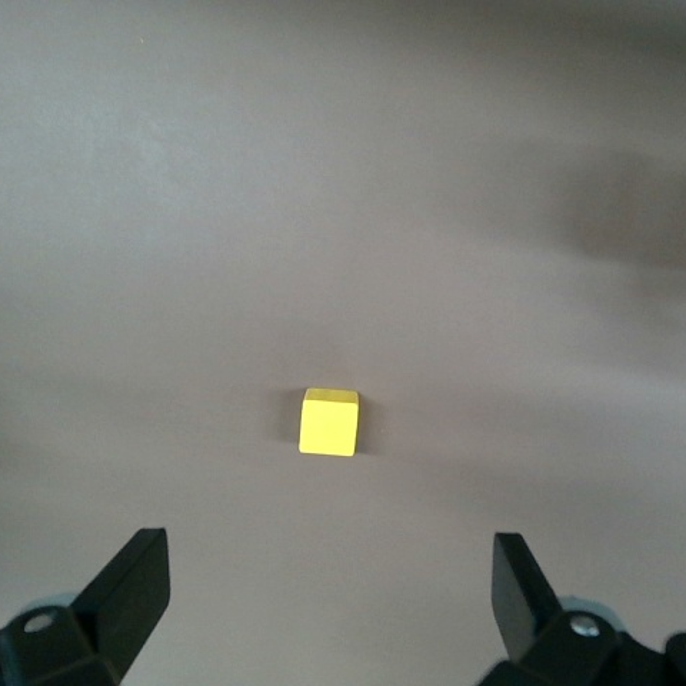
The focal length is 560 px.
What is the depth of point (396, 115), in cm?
49.8
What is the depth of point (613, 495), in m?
0.553
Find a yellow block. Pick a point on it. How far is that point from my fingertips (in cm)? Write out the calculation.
Where the fingertips would meet: at (335, 546), depth: about 16.4 cm
Yellow block: at (329, 410), depth: about 48.9 cm
Ahead = object depth - fingertip depth = 48.9 - 16.4 = 32.5 cm
Right of the fingertips: about -2.7 cm
Down from the fingertips: about -0.2 cm
Distance = sqrt(ahead^2 + right^2 + down^2) = sqrt(32.5^2 + (-2.7)^2 + (-0.2)^2) = 32.6 cm
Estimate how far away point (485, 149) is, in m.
0.503
